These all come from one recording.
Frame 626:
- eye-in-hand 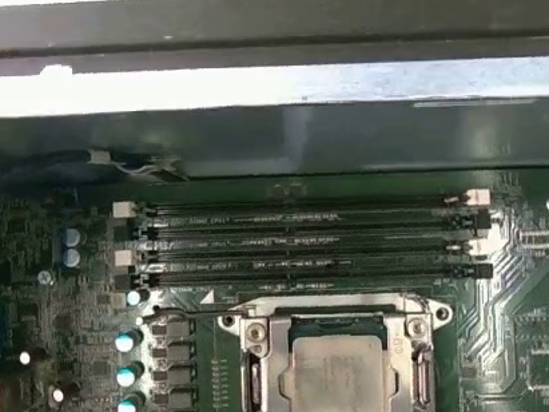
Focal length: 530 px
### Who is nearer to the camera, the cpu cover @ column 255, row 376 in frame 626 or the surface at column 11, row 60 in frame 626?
surface at column 11, row 60 in frame 626

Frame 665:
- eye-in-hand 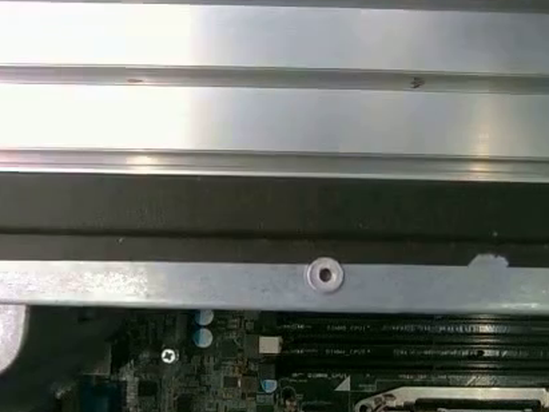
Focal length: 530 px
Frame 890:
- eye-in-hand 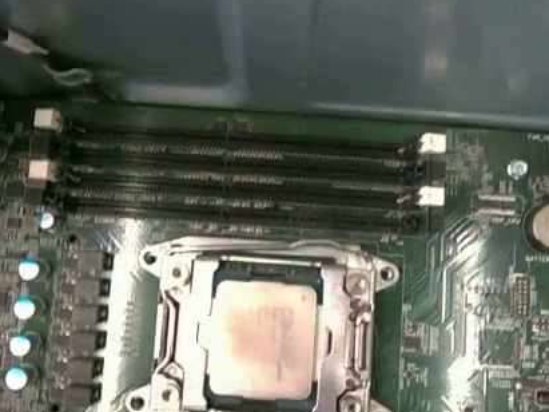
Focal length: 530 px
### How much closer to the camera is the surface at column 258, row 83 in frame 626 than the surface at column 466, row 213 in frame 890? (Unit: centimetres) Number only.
12.6

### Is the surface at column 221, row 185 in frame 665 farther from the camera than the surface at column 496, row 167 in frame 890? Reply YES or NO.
NO

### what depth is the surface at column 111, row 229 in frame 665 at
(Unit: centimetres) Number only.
7.3

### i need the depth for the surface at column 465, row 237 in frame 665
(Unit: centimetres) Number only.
7.4

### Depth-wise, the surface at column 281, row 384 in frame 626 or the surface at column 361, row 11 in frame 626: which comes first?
surface at column 361, row 11 in frame 626

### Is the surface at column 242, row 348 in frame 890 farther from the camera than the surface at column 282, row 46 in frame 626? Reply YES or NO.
YES

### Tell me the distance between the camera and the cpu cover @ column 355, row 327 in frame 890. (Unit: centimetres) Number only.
20.1

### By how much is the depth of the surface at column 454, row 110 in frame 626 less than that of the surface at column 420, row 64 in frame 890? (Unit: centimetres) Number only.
3.8

